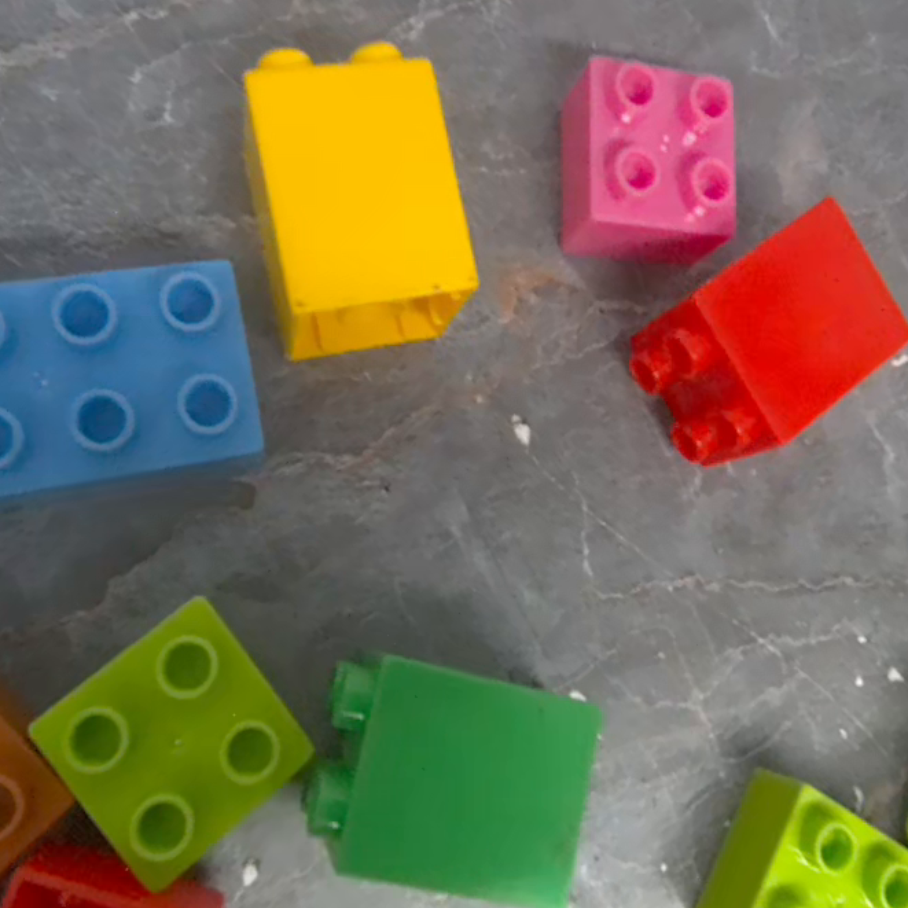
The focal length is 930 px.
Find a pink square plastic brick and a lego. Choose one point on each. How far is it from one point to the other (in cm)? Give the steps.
Pink square plastic brick: at (650, 124), depth: about 18.6 cm
Lego: at (448, 805), depth: about 14.6 cm
Offset in the image plane: about 12.0 cm
Depth offset = 18.6 - 14.6 = 4.0 cm
Straight-line distance = sqrt(offset in the image plane^2 + depth offset^2) = sqrt(12.0^2 + 4.0^2) = 12.6 cm
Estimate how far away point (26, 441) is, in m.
0.145
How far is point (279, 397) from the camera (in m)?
0.176
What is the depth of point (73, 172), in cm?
17.0
